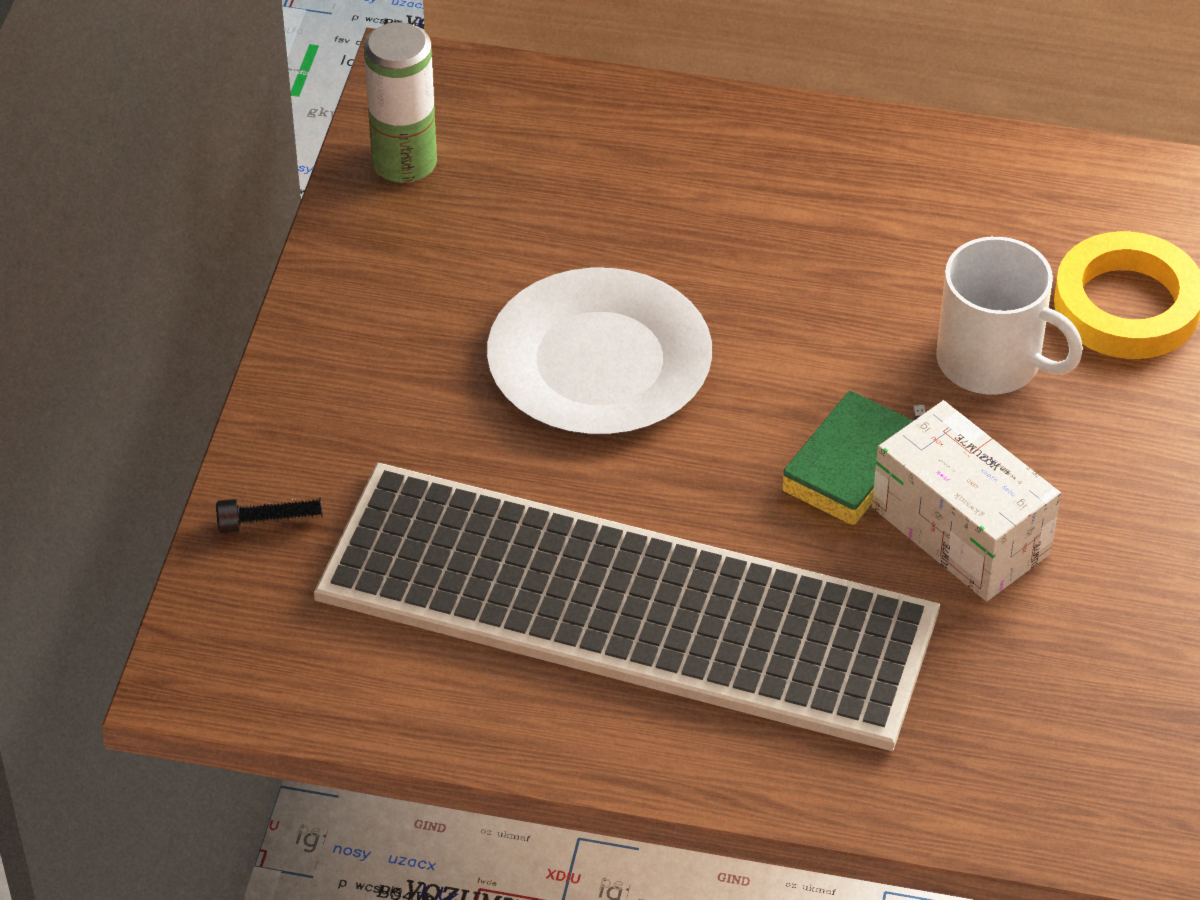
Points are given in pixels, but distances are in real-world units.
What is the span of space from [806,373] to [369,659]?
42.6 cm

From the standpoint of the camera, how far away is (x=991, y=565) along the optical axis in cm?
236.3

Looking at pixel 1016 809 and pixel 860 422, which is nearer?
pixel 1016 809

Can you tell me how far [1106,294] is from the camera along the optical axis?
259.6 centimetres

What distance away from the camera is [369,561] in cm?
239.8

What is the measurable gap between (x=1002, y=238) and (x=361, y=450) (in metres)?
0.51

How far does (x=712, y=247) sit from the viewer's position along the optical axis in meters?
2.63

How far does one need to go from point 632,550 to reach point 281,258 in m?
0.42

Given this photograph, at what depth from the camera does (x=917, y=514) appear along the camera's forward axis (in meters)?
2.41

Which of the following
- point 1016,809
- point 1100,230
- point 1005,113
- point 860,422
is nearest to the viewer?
point 1016,809

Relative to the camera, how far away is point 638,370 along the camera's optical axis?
2538 mm

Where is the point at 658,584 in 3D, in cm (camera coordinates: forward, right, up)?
(238.8, 4.2, -9.8)

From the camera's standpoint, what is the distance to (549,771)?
7.538 feet

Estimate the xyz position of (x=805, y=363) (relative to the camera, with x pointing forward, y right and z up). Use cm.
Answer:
(254.8, 15.9, 6.7)

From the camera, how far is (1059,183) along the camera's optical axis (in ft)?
8.78

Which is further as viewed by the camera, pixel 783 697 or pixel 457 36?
pixel 457 36

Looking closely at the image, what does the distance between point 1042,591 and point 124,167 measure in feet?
2.44

